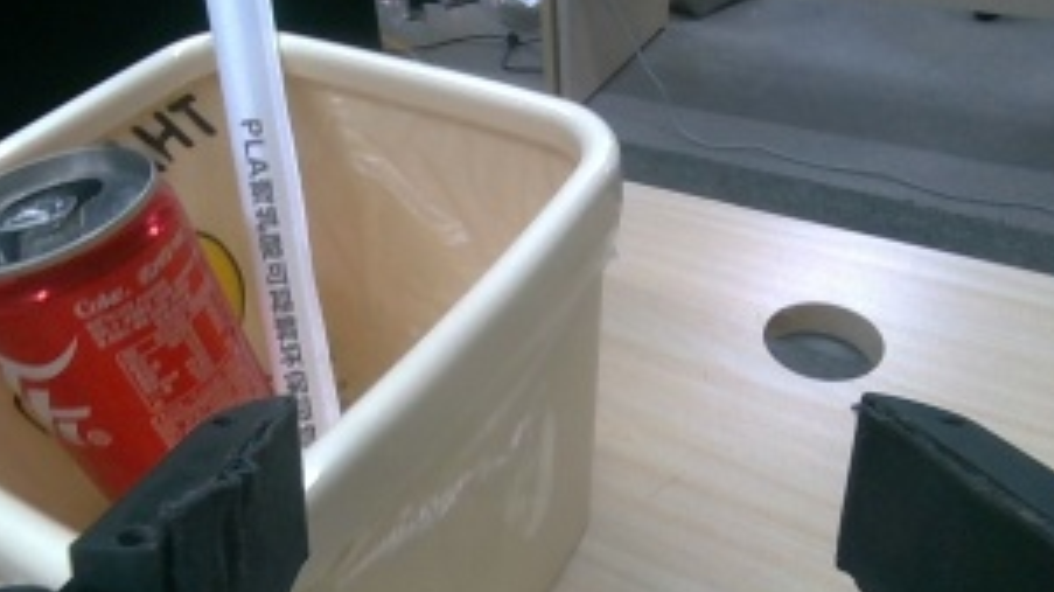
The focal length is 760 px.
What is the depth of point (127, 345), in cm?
17.3
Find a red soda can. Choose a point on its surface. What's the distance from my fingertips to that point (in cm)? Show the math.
Where the fingertips would meet: at (563, 426), depth ≈ 11.2 cm
Red soda can: at (92, 331), depth ≈ 16.7 cm
Ahead = object depth − fingertip depth = 16.7 − 11.2 = 5.5 cm
Right of the fingertips ≈ -9.9 cm
Down from the fingertips ≈ -1.8 cm
Total distance = √(ahead² + right² + down²) = √(5.5² + (-9.9)² + (-1.8)²) = 11.5 cm
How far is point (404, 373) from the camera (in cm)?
13.4
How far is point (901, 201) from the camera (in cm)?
137.1
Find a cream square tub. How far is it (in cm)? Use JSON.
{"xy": [463, 422], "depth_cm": 15.1}
